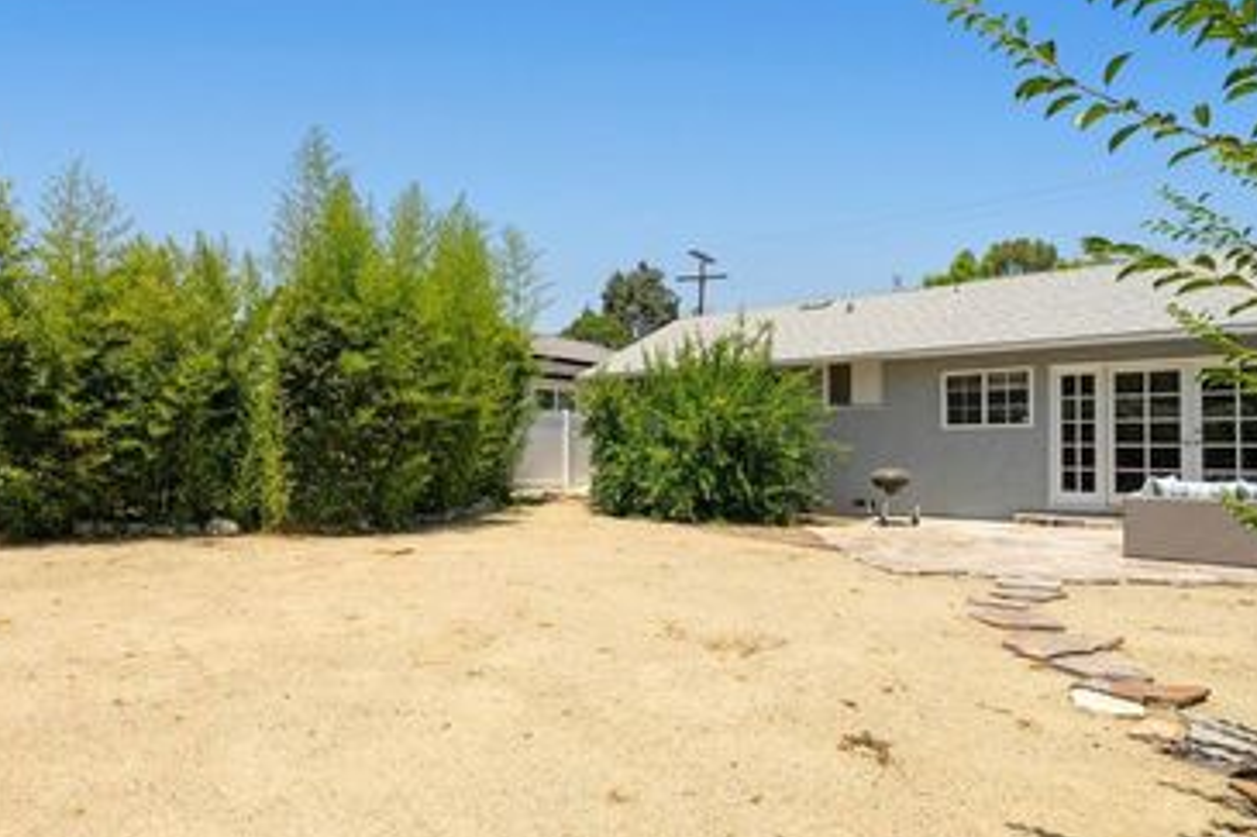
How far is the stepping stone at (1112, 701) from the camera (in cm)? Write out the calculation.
Edges: (1067, 695), (1146, 707)
Physical span ≈ 39.1 cm
Span in the image = √((1146 − 1067)² + (707 − 695)²) = 80 px
Focal length ≈ 960 px
Depth = focal length × physical span ÷ span in the image = 960 × 39.1 ÷ 80 = 469.2 cm
